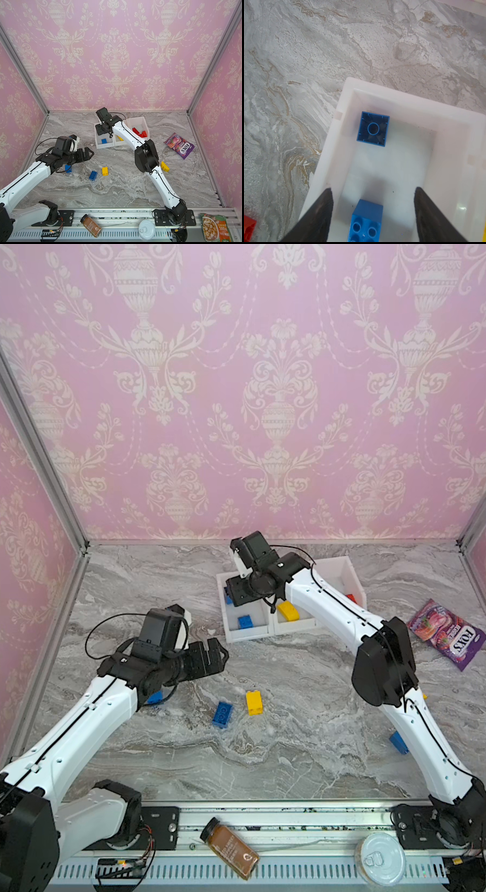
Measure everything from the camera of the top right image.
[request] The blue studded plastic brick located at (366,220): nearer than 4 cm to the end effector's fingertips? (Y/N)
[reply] N
